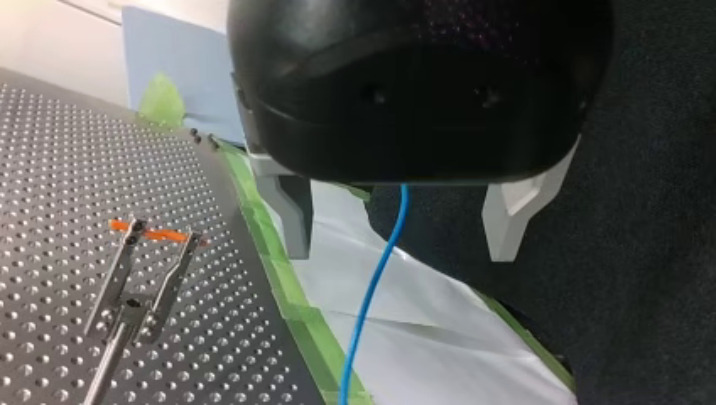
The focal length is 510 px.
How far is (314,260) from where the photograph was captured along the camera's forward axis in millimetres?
663

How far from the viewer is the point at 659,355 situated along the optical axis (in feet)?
1.850

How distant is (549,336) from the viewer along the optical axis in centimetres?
81.1

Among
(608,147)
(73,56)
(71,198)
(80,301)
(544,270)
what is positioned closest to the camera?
(80,301)

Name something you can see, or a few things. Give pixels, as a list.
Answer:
- blue cable (372, 286)

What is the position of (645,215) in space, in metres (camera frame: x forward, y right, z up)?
(0.680, 0.372, 0.004)

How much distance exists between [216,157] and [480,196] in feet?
1.407

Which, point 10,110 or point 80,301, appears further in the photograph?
point 10,110

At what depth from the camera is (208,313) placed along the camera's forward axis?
45.6cm

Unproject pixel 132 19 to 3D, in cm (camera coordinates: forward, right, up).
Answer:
(112.9, -50.7, 43.7)

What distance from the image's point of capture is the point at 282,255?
620 mm

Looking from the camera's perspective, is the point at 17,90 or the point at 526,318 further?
the point at 526,318

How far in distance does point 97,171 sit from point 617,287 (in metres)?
0.669

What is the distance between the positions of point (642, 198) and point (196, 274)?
1.882ft

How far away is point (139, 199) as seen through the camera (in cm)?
57.2

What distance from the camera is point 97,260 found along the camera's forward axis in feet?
1.460

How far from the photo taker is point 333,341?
0.510m

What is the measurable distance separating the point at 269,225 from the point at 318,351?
23.9 centimetres
